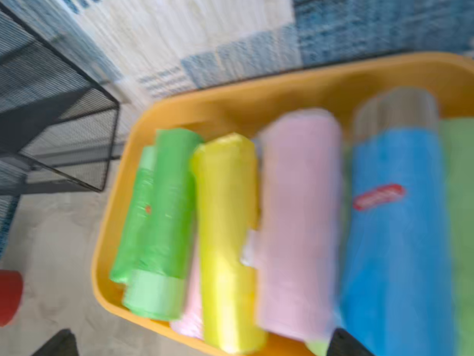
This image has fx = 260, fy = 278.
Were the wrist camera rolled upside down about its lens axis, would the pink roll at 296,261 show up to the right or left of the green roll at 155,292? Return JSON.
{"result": "left"}
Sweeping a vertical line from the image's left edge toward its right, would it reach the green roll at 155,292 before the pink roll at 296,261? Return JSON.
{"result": "yes"}
